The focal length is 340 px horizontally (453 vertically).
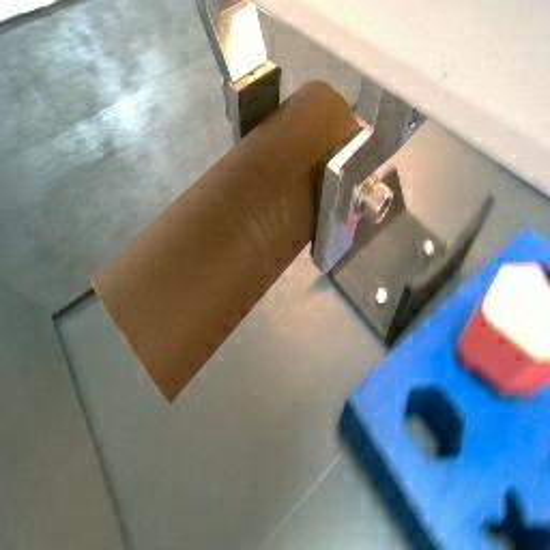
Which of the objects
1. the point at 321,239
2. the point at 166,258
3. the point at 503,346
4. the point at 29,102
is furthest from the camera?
the point at 29,102

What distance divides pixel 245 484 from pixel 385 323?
0.555ft

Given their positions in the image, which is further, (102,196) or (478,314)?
(102,196)

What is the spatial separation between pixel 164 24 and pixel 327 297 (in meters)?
0.292

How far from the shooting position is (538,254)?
0.303m

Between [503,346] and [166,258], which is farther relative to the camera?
[503,346]

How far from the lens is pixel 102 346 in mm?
330

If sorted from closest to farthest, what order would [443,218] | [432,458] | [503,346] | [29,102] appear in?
[503,346] < [432,458] < [29,102] < [443,218]

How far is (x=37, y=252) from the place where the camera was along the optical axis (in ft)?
1.088

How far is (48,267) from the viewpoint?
33.6 cm

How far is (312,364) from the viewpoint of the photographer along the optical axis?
0.315 metres

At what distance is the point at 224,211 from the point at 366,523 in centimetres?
22.7

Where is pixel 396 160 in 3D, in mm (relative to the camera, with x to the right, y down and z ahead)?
(169, -116, 443)

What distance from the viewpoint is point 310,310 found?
1.123 feet

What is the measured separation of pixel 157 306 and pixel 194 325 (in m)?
0.013

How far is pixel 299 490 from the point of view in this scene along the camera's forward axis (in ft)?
0.874

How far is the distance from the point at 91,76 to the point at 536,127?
396 millimetres

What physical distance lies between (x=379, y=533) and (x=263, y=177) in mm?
231

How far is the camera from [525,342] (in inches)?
8.22

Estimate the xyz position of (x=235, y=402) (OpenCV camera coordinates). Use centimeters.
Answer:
(-3.0, 8.4, 30.1)

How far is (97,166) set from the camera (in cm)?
35.1

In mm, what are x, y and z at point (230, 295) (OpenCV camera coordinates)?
(-13, 5, 117)

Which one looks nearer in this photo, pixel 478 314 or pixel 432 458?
pixel 478 314
